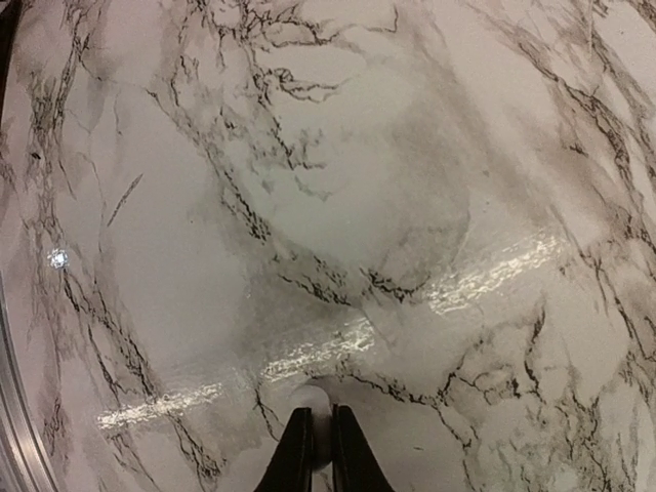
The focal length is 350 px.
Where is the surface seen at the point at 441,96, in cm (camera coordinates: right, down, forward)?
(4.3, -5.2, 11.3)

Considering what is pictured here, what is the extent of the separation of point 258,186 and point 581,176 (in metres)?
0.116

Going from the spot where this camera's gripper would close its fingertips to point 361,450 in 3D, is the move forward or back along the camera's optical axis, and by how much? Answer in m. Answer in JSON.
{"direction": "back", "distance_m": 0.025}

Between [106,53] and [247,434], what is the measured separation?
0.210 metres

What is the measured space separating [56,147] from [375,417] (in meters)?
0.208

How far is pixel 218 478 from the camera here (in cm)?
11.2

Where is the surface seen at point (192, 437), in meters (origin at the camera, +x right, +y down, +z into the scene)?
(-0.049, 0.074, 0.116)

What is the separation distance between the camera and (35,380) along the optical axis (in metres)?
0.141

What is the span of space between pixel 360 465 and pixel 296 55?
139 mm

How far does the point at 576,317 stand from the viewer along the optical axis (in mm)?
93

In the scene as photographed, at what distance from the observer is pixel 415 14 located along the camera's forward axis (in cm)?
12.0

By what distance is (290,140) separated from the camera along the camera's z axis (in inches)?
4.86

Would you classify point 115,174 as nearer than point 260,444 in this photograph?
No

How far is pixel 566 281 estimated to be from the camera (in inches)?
3.76

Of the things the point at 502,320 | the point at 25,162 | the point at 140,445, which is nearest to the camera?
the point at 502,320

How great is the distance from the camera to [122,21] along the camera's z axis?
16.3 centimetres

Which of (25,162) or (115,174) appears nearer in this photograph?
(115,174)

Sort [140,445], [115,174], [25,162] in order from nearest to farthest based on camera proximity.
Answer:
[140,445], [115,174], [25,162]

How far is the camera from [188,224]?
5.05 inches

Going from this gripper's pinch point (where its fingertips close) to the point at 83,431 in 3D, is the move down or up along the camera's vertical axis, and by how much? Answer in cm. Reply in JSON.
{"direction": "down", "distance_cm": 4.0}

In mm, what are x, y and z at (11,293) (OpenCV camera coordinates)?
(-183, 30, 154)

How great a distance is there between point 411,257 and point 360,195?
2.6 cm

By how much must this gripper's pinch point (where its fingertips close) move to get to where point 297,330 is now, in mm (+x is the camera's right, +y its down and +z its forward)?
(-8, -23, 20)

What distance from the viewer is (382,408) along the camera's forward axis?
10.4 cm

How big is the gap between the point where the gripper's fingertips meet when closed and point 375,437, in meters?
0.022

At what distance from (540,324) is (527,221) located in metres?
0.033

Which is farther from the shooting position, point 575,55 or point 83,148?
point 83,148
